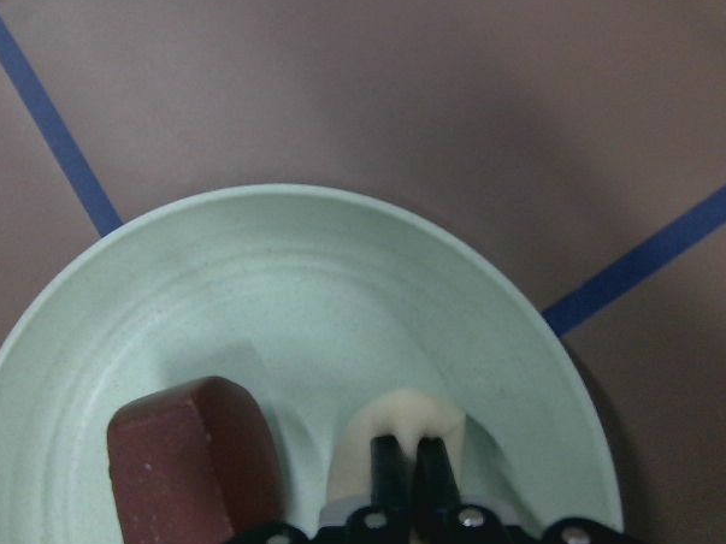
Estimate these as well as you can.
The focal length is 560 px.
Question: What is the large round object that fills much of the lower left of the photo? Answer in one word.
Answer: Plate

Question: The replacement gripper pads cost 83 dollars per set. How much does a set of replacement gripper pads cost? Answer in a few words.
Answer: 83 dollars

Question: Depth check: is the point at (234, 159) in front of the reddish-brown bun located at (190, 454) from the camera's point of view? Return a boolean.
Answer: False

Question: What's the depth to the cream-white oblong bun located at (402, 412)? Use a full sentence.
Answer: From the lens, the cream-white oblong bun located at (402, 412) is about 6.4 inches away.

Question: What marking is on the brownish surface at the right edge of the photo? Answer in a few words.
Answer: A straight blue stripe

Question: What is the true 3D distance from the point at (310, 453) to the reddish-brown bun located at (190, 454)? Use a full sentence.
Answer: The segment joining the point at (310, 453) and the reddish-brown bun located at (190, 454) has a length of 1.9 inches.

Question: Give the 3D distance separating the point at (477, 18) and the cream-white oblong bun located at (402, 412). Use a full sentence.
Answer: In the real scene, the point at (477, 18) and the cream-white oblong bun located at (402, 412) are separated by 5.5 inches, point to point.

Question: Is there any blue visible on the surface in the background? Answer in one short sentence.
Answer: Yes, there is blue on the surface.

